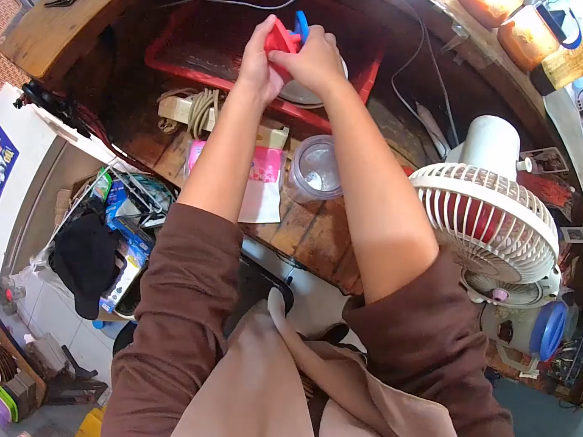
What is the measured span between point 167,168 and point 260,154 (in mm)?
176

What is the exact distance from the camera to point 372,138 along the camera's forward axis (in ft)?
0.753

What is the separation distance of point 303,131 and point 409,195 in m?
0.303

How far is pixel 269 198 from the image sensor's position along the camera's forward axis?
0.431 meters

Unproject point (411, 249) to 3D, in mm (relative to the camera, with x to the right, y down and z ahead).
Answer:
(96, 25, 192)

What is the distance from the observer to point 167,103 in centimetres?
36.8

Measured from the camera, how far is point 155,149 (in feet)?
1.401

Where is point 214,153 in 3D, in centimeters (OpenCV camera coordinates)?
(-8.5, -7.3, 27.7)

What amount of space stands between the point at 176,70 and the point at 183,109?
71 mm

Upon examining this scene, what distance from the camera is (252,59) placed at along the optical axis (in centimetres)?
26.7

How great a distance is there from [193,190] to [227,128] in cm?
8.1

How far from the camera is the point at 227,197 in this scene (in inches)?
11.03

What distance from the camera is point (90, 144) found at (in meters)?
0.629

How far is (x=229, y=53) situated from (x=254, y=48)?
129 mm

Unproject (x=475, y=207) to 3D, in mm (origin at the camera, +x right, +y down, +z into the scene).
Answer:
(197, -12, 228)

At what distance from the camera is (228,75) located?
355 mm

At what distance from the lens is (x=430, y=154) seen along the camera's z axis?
515 mm
